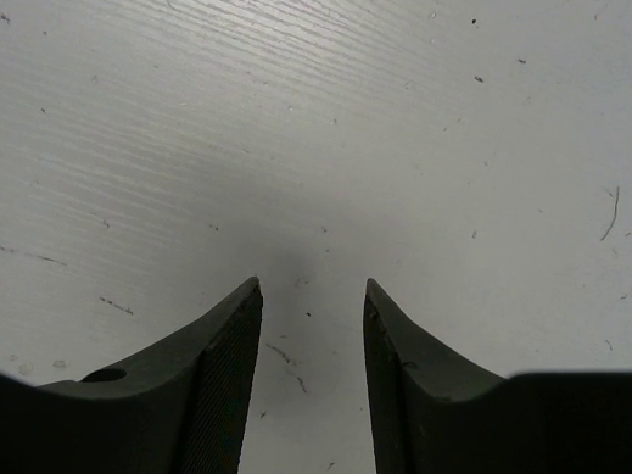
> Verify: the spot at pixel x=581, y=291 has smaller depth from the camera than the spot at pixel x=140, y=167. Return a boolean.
false
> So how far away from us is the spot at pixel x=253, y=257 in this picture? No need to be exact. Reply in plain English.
Somewhere near 225 millimetres.
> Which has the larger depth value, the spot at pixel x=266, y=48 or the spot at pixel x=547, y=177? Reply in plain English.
It's the spot at pixel x=547, y=177.
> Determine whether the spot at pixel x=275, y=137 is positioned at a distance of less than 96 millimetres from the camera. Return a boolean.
false
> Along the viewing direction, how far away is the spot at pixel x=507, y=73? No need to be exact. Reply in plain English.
I'd estimate 216 millimetres.
